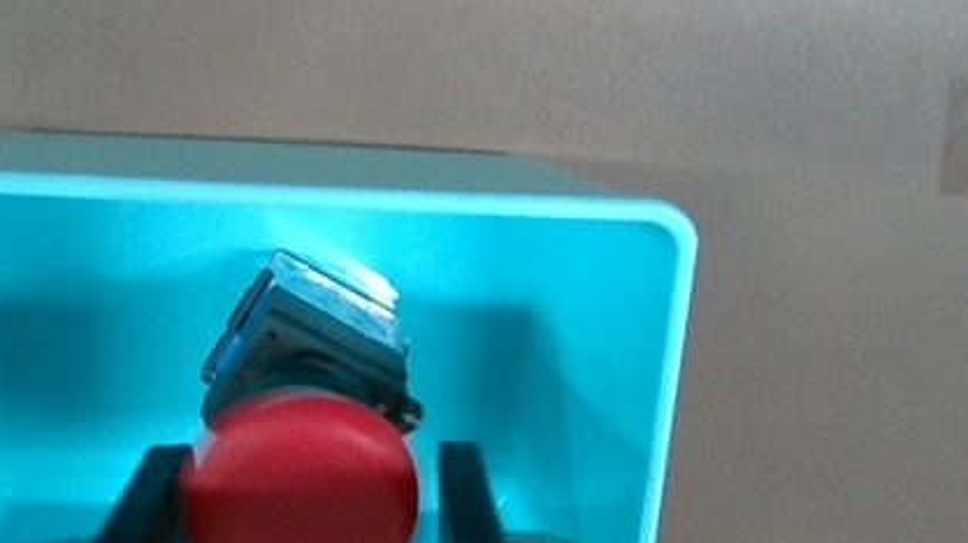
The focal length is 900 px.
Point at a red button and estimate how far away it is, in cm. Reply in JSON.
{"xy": [300, 486], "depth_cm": 13.6}
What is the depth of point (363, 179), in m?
0.155
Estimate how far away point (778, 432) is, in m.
0.231
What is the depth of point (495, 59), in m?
0.207
